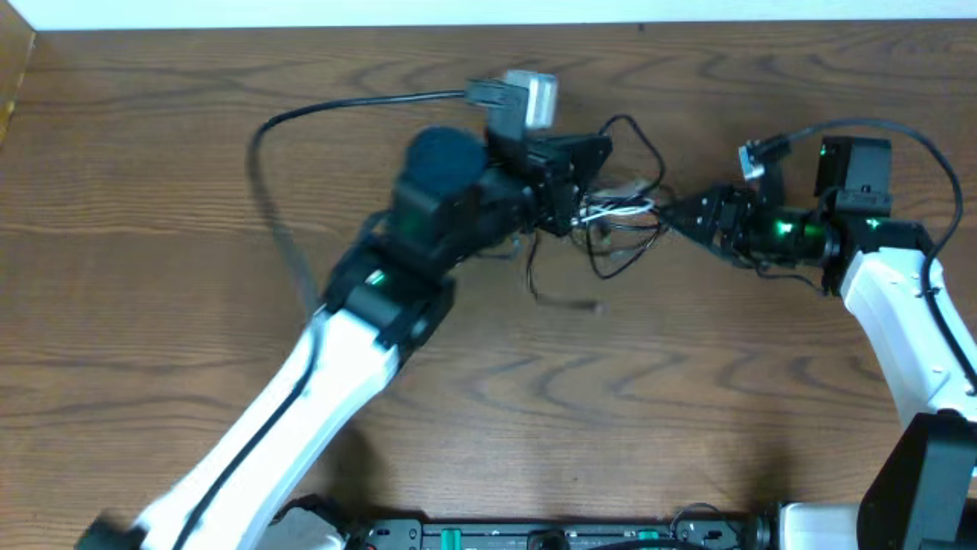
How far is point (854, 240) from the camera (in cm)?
57.1
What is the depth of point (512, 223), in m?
0.562
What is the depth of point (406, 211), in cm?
47.4
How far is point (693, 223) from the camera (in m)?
0.818
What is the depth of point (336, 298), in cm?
49.3
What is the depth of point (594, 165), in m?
0.612
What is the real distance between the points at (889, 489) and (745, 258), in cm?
31.6
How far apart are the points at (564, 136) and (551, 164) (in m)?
0.067
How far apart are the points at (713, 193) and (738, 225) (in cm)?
4.5
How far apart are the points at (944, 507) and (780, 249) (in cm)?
32.1
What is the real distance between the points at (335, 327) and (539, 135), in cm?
24.4
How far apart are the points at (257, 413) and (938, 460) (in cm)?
41.8
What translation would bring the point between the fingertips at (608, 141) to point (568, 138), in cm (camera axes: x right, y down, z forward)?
-3.8, 0.1, -2.2
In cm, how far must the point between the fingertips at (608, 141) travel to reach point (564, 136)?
4.9
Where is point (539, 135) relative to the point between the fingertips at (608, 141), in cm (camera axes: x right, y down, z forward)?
-6.4, 0.0, -2.9
